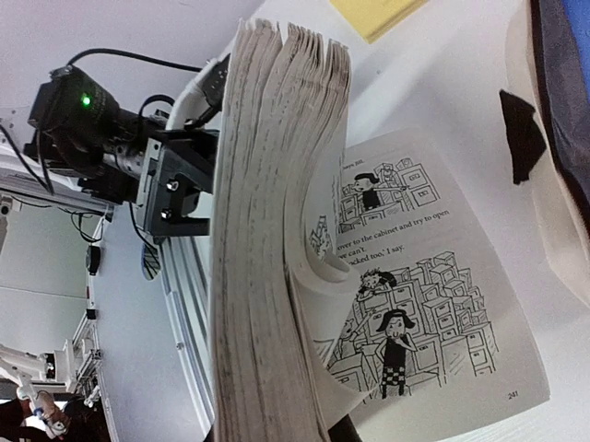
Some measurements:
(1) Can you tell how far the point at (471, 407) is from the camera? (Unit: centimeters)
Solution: approx. 17.4 centimeters
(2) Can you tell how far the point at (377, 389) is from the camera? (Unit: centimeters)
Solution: approx. 21.0 centimeters
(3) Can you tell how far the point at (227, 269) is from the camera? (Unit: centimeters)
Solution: approx. 7.8 centimeters
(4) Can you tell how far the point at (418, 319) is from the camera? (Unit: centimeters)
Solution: approx. 21.5 centimeters
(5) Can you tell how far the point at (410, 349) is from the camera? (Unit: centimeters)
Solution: approx. 21.0 centimeters
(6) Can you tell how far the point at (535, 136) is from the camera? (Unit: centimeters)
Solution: approx. 18.2 centimeters
